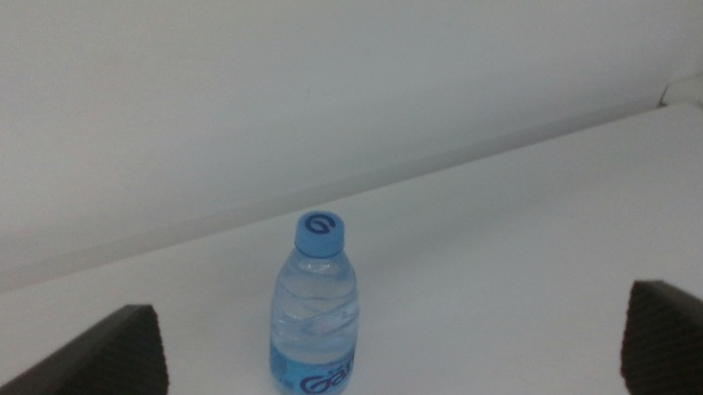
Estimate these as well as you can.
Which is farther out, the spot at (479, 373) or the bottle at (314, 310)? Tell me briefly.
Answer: the spot at (479, 373)
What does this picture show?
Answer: It shows a clear plastic bottle with a blue cap and blue label on a white surface near a pale wall, with dark gripper fingers at the lower left and right edges.
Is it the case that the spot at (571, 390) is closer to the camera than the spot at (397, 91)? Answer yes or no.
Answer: yes
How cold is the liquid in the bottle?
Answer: I can't tell the liquid's temperature from a photo.
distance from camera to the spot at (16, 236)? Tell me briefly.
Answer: 557mm.
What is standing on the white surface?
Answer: A small clear plastic bottle with a blue cap is standing on the white surface.
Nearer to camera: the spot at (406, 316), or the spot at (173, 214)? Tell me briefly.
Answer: Pretty sure it's the spot at (406, 316).
